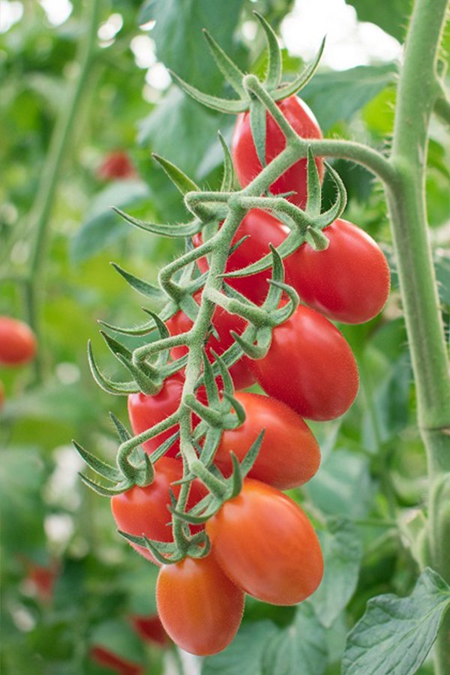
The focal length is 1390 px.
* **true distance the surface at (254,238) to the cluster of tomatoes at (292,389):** 0.055 m
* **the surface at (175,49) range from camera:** 0.623 m
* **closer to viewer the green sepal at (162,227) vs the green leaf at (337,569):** the green sepal
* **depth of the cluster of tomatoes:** 0.437 m
